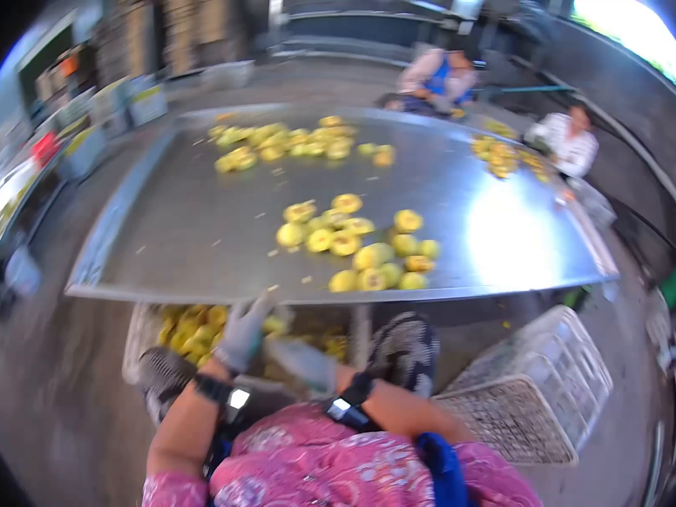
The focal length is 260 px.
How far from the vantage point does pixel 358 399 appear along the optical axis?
33.8 centimetres

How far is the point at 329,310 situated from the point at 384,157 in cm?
61.6

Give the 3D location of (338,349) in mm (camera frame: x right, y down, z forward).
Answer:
(0, 339, 873)

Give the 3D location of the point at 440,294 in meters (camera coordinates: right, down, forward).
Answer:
(0.254, 0.100, 0.602)

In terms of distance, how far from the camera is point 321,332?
891mm

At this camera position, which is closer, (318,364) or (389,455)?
(389,455)

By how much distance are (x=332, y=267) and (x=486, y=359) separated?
1.999 ft

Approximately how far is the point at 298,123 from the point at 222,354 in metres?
1.124

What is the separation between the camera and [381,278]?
57.9 cm

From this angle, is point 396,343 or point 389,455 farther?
point 396,343

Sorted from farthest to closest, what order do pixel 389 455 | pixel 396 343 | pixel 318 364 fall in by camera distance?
1. pixel 396 343
2. pixel 318 364
3. pixel 389 455

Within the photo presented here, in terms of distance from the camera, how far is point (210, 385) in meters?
0.306

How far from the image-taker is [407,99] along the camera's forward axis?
127.0 centimetres

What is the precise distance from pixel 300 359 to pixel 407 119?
5.473ft

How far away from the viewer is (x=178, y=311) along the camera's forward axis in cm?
72.9

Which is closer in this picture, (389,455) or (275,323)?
(389,455)

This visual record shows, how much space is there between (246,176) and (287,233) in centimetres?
32.9

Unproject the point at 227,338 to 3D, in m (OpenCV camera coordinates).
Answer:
(-0.169, 0.128, 0.357)

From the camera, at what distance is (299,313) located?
928 mm

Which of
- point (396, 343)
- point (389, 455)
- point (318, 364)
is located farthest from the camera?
point (396, 343)

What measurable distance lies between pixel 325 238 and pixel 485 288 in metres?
0.469

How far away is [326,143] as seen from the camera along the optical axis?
0.921 meters

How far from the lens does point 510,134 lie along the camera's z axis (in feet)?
4.698
